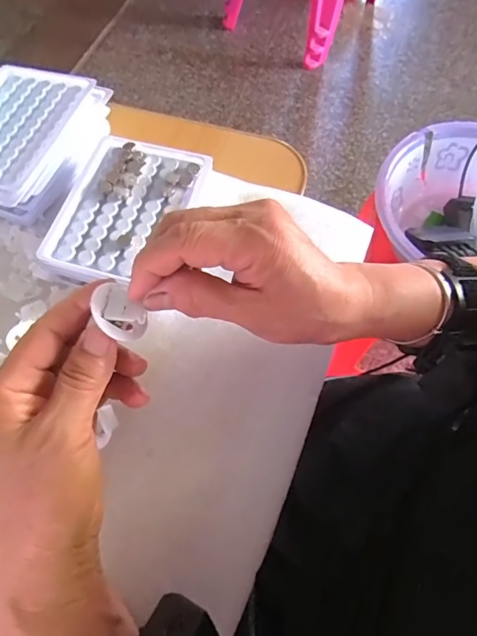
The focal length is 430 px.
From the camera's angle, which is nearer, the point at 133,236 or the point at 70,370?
the point at 70,370

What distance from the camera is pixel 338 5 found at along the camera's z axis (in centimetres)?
156.8

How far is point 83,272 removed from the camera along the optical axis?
0.310 metres

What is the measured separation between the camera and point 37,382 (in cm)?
20.7

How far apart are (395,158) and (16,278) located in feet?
1.787

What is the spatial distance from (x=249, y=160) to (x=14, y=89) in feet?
0.722

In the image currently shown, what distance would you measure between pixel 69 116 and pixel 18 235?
108 millimetres

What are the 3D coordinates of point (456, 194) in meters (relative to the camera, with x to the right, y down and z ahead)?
(0.365, -0.206, 0.719)

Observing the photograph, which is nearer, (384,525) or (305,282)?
(305,282)

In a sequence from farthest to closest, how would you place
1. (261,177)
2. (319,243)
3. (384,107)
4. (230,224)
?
(384,107) > (261,177) > (319,243) > (230,224)

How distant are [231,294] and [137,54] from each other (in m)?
1.863

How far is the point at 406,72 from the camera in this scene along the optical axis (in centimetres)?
159.9

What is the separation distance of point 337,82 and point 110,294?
5.433 feet

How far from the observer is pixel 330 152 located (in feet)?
4.655

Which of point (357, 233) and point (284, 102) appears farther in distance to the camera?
point (284, 102)

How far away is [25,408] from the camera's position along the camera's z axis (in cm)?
19.8

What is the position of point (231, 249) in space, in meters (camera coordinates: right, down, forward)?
(-0.003, -0.031, 0.193)

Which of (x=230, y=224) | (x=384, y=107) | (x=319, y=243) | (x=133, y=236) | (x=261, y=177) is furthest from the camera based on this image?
(x=384, y=107)

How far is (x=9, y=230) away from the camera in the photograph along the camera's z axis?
13.97 inches

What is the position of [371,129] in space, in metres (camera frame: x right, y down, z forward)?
(0.453, -0.642, 1.463)

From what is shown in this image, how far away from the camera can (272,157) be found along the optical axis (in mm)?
429

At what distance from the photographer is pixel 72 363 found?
207 mm

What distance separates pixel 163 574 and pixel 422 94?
5.705ft
